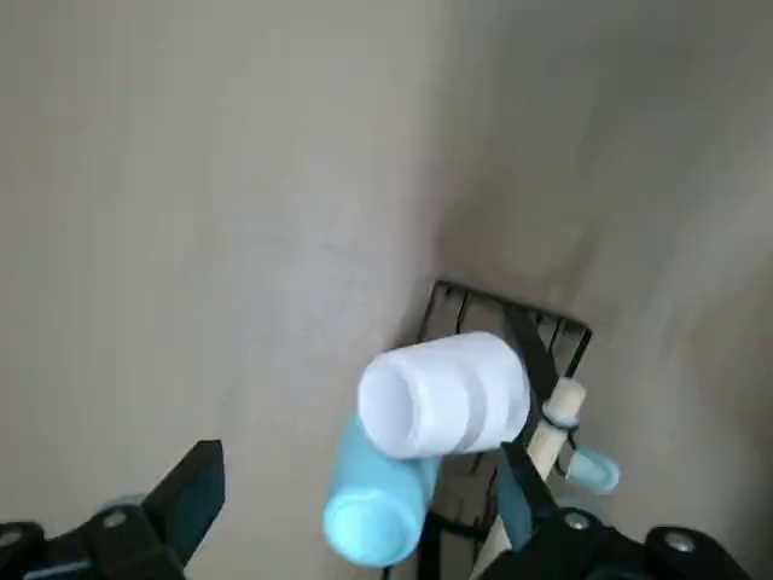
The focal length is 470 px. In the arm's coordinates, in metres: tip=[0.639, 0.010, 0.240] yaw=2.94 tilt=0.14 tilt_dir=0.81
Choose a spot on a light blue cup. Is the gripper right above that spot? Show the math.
Light blue cup: at (379, 498)
Going straight down, the gripper lands at: (404, 287)
Offset right in the image: about -0.005 m
Offset up in the image: about -0.081 m
Image right, in the arm's axes = (cos(yaw), sin(yaw)) = (cos(2.94), sin(2.94)) = (-0.980, 0.200)
Image up, in the arm's axes = (-sin(yaw), cos(yaw)) = (-0.200, -0.980)
Move = offset right * image right + offset up * image up = -0.005 * (-0.980, 0.200) + (-0.081) * (-0.200, -0.980) = (0.021, 0.078) m
New position = tip + move = (0.639, 0.010) + (0.021, 0.078) = (0.660, 0.088) m
Length of the move = sqrt(0.021^2 + 0.078^2) = 0.081 m
Lined up (within 0.02 m)? 0.081 >= 0.02, so no
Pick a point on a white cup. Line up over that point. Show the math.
White cup: at (447, 395)
Going straight down, the gripper lands at: (404, 287)
Offset right in the image: about 0.031 m
Offset up in the image: about -0.024 m
Image right, in the arm's axes = (cos(yaw), sin(yaw)) = (cos(2.94), sin(2.94)) = (-0.980, 0.200)
Image up, in the arm's axes = (-sin(yaw), cos(yaw)) = (-0.200, -0.980)
Move = offset right * image right + offset up * image up = 0.031 * (-0.980, 0.200) + (-0.024) * (-0.200, -0.980) = (-0.026, 0.030) m
New position = tip + move = (0.639, 0.010) + (-0.026, 0.030) = (0.613, 0.040) m
Length of the move = sqrt((-0.026)^2 + 0.030^2) = 0.040 m
Lined up before moving (within 0.02 m)? 0.040 >= 0.02, so no
